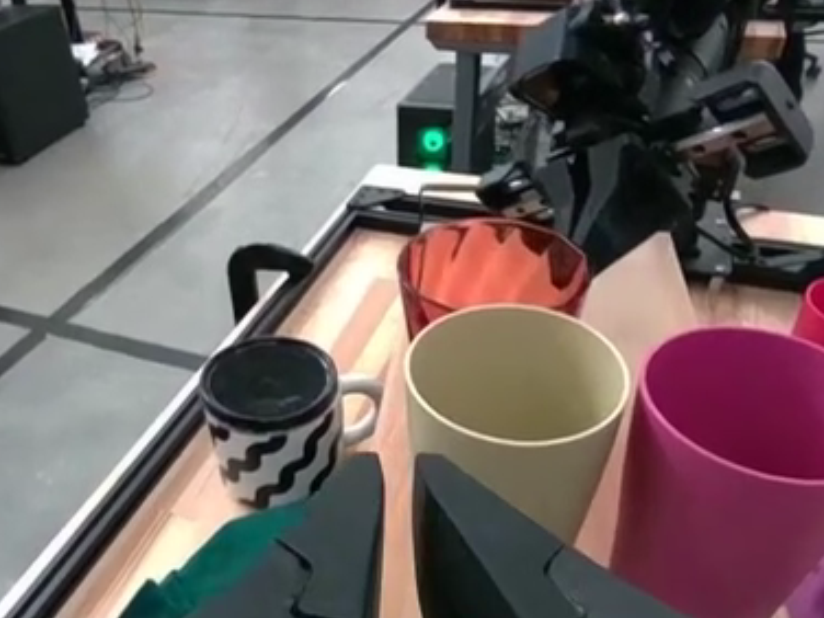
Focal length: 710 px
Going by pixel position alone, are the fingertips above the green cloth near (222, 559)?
yes
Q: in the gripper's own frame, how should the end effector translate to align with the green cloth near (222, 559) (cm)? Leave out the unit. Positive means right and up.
(-8.7, -21.4)
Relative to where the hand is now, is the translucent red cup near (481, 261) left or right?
right
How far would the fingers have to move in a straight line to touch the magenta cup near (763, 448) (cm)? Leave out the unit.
21.4
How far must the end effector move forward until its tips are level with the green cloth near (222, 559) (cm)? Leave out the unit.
28.5
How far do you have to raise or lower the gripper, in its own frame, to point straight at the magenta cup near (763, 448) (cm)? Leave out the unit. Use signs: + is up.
-6.4
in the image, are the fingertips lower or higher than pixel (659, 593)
higher
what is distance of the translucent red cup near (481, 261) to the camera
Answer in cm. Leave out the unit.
36.2
